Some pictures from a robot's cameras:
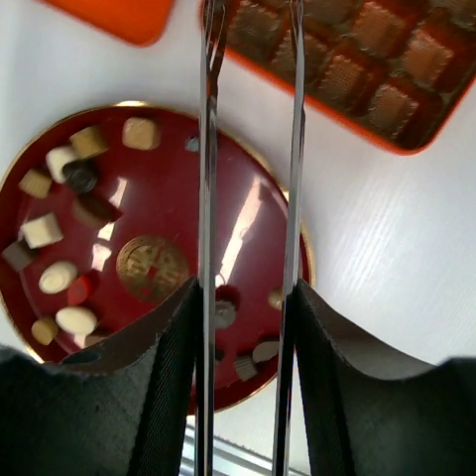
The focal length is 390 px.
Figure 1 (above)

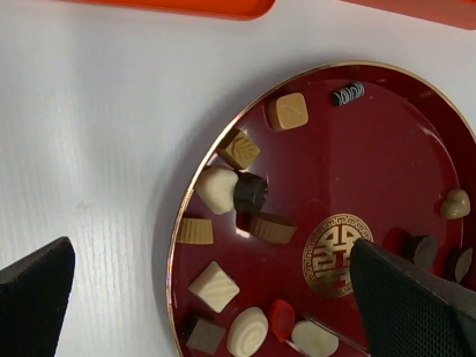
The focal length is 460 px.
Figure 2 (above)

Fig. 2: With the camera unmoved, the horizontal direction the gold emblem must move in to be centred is left.
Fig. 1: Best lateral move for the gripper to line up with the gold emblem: left.
